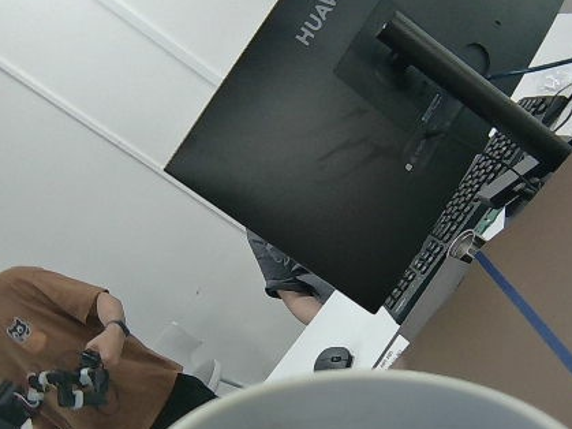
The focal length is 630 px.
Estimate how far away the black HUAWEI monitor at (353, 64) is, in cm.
79.6
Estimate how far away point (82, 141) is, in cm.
250.4
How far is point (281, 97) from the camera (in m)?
0.743
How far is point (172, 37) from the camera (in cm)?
241.5
